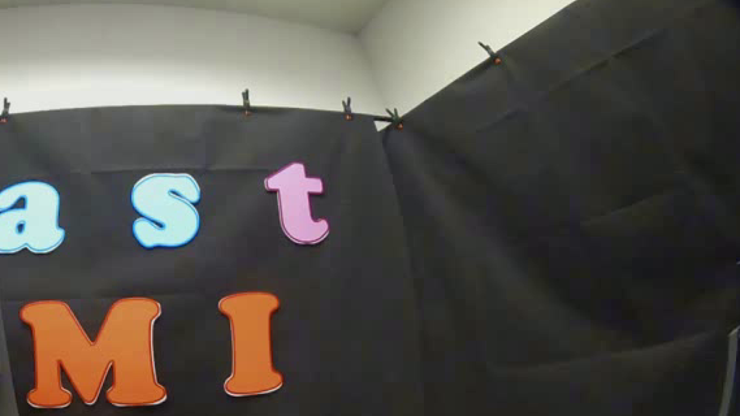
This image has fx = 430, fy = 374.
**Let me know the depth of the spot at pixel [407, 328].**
Its depth is about 1.41 m.

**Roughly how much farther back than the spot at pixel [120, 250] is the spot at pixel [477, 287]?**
0.27 m.

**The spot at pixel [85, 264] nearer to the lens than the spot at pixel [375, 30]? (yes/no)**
Yes.

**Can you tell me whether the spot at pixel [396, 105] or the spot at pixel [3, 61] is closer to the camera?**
That would be the spot at pixel [3, 61].

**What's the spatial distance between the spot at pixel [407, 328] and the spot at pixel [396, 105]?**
1.59 m or so.

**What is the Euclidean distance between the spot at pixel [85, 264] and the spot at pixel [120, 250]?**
Estimated: 0.11 m.

